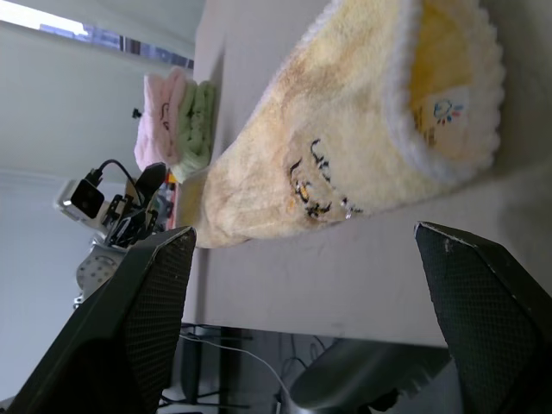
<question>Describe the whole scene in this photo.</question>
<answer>A pale yellow towel with dark stitching and a fluffy white edge lies on a light tabletop, in front of an open black gripper. Pink and green cloths sit further back, near another piece of robotic equipment. There are cables and dark objects below the table edge.</answer>
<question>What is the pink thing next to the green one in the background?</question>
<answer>A folded cloth, likely a towel.</answer>
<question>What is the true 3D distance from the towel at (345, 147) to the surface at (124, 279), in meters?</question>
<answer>0.090 m</answer>
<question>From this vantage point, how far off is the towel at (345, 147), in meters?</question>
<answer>0.126 m</answer>
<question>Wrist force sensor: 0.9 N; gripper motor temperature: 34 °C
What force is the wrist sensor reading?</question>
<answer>The wrist force sensor reads 0.9 N.</answer>
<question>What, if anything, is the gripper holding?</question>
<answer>Nothing, its jaws are open.</answer>
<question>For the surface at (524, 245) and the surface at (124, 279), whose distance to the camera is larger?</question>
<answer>the surface at (524, 245)</answer>
